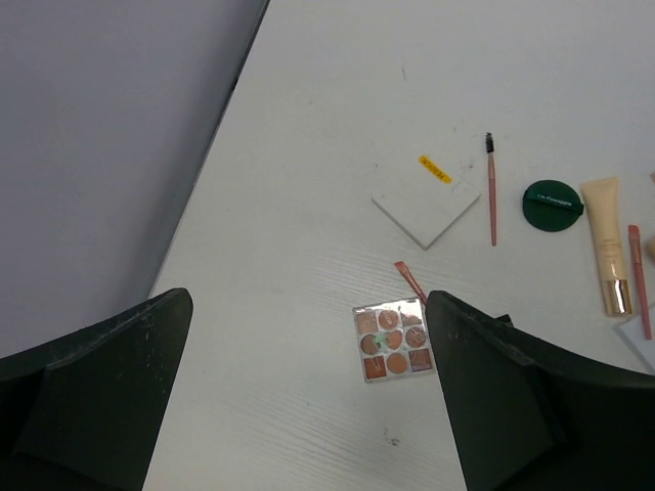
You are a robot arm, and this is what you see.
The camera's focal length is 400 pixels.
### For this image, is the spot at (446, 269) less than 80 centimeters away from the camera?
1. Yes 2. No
1

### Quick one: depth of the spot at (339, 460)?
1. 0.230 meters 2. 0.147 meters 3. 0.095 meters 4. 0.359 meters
4

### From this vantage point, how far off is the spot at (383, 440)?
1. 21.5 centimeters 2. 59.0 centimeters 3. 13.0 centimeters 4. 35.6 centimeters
4

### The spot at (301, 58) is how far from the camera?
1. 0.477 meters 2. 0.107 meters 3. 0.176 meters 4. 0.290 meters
1

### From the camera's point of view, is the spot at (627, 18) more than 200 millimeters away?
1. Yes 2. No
1

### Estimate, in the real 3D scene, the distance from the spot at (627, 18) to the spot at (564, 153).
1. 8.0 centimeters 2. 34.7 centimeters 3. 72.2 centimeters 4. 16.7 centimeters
4

